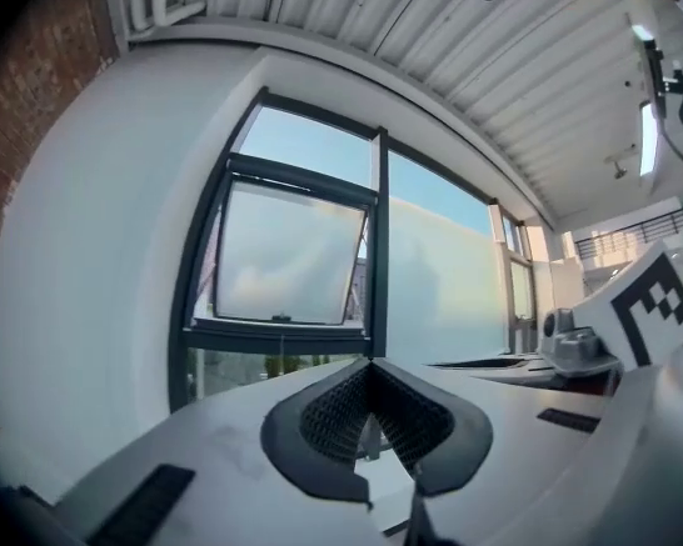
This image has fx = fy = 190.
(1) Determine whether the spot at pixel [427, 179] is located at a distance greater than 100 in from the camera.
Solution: No
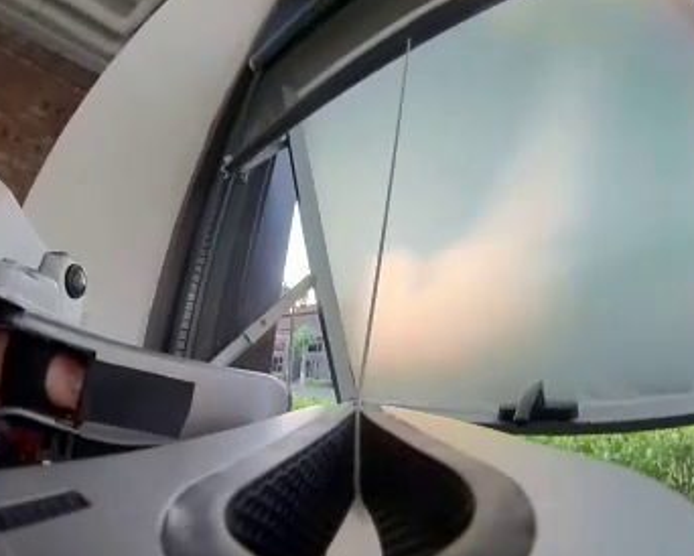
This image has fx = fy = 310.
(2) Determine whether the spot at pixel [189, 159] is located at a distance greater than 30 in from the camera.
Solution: No
